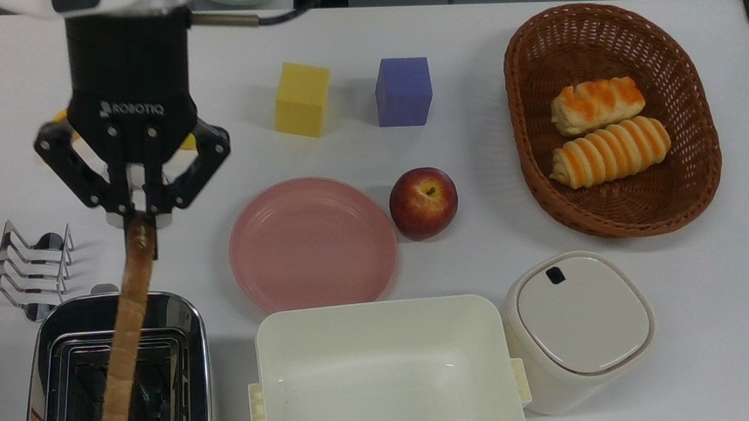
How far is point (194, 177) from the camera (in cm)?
53.2
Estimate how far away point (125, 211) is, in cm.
54.1
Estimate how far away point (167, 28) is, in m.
0.461
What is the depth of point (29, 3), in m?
0.395
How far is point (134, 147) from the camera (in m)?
0.517
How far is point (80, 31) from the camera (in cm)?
45.7
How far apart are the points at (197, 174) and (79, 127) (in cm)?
8.2
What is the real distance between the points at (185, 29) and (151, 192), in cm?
11.3
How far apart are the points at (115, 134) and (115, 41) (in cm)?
6.7
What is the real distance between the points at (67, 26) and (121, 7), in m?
0.042
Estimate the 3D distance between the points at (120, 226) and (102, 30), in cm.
14.8
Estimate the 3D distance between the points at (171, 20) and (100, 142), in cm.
9.5
